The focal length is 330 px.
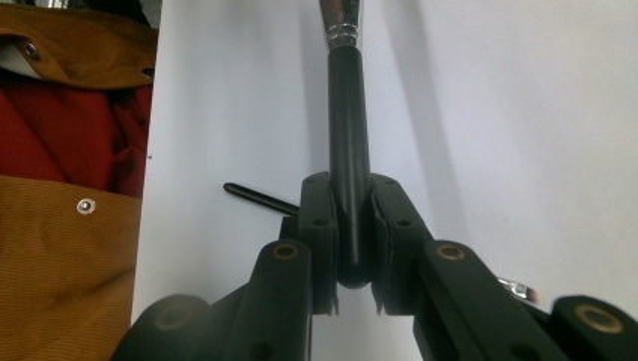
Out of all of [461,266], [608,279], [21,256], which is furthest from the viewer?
[21,256]

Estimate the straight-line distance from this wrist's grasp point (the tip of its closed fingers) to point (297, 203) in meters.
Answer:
0.06

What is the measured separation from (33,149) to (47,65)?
0.07 meters

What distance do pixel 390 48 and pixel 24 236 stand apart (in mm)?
242

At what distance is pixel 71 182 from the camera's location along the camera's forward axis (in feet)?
0.71

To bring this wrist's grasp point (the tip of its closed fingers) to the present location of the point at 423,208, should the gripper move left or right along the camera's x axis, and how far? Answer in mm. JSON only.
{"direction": "right", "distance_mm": 41}

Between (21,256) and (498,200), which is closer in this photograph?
(498,200)

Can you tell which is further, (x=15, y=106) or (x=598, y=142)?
(x=15, y=106)

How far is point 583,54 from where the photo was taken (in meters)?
0.16

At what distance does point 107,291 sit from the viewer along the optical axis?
7.86 inches

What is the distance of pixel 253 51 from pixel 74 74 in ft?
0.55

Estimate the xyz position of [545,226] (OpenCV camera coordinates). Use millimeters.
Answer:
(101, 21, 145)

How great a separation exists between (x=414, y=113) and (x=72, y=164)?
0.23 meters

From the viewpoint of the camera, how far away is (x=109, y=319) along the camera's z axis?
190mm

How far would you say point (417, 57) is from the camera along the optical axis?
0.18 metres

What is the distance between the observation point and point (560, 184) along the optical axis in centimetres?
14.9

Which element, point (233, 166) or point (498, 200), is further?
point (233, 166)

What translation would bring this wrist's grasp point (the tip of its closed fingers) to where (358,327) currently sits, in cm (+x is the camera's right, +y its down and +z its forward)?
(0.9, 5.9, 3.2)

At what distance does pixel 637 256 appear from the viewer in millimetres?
137

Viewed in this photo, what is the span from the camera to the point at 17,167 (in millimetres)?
207

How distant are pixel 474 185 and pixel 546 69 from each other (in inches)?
2.86

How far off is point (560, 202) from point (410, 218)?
11.3cm

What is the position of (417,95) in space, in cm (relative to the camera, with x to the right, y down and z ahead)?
(5.2, -4.4, 17.0)

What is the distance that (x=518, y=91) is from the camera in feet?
0.54

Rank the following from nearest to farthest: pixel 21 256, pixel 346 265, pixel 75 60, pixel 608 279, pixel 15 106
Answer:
pixel 346 265, pixel 608 279, pixel 21 256, pixel 15 106, pixel 75 60

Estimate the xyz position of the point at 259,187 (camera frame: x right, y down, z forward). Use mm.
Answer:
(-30, 4, 168)

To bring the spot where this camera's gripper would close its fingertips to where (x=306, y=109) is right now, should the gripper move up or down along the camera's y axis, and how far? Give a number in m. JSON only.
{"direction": "up", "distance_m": 0.045}
